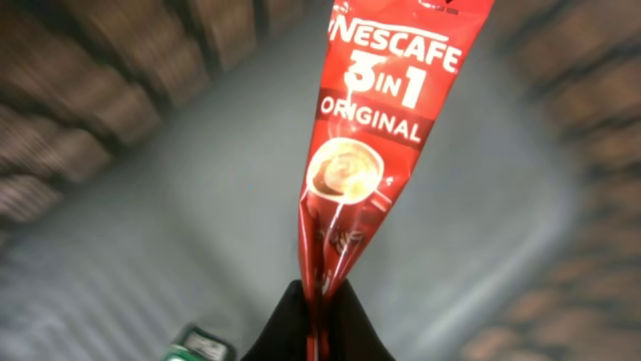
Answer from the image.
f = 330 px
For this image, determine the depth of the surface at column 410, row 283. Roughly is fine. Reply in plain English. The camera is 21 cm from the surface at column 410, row 283.
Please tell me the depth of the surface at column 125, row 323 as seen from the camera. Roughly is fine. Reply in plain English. Its depth is about 20 cm.
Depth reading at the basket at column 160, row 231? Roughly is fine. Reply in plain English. Its depth is about 20 cm.
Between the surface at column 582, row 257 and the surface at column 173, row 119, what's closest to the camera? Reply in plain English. I'd say the surface at column 173, row 119.
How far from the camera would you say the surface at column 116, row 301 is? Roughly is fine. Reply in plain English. I'd say 20 cm.
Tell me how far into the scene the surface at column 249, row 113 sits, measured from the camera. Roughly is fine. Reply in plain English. I'd estimate 20 cm.
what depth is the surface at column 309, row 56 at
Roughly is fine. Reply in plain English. Looks like 20 cm.
